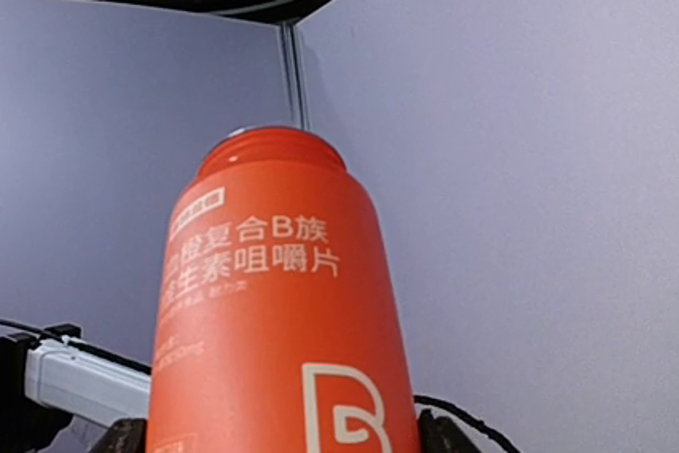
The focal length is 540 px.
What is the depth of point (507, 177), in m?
0.754
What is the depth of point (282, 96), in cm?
114.5
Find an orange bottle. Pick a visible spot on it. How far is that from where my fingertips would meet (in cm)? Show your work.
Where the fingertips would meet: at (284, 447), depth ≈ 9.2 cm
Orange bottle: at (284, 441), depth ≈ 6.9 cm
Ahead = object depth - fingertip depth = 6.9 - 9.2 = -2.3 cm
Right of the fingertips ≈ 0.0 cm
Down from the fingertips ≈ -1.5 cm
Straight-line distance = sqrt(ahead^2 + right^2 + down^2) = sqrt((-2.3)^2 + 0.0^2 + (-1.5)^2) = 2.7 cm
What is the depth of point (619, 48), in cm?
60.2
